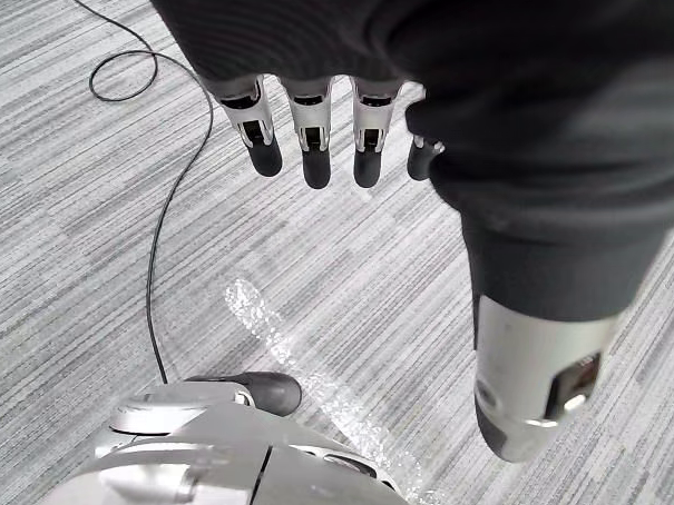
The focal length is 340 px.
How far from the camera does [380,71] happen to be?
79 millimetres

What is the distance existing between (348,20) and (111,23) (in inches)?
37.16

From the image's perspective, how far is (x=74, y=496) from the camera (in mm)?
164

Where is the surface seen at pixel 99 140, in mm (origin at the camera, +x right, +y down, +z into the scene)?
(-442, -208, 663)

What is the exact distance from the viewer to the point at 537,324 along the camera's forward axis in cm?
6.6

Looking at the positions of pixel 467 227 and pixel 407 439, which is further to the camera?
pixel 407 439

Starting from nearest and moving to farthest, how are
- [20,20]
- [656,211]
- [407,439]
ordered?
[656,211], [407,439], [20,20]

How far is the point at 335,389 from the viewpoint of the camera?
0.563 metres

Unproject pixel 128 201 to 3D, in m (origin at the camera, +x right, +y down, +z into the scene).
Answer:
(-0.371, -0.090, 0.629)

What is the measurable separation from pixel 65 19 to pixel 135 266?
0.580 m

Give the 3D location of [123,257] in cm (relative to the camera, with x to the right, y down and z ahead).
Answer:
(-36.4, 0.9, 59.8)

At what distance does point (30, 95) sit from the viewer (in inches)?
26.80

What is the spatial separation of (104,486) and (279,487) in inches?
3.33

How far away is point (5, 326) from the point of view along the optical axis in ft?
1.795

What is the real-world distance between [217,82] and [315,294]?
0.525 m

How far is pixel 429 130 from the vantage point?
64 mm

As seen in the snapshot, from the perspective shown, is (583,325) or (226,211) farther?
(226,211)

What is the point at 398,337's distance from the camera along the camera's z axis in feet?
1.963

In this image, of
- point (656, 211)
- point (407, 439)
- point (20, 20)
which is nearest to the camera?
point (656, 211)

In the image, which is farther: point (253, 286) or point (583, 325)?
point (253, 286)

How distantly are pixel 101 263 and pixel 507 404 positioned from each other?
674 mm

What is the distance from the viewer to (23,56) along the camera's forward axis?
706mm

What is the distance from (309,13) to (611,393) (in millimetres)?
809
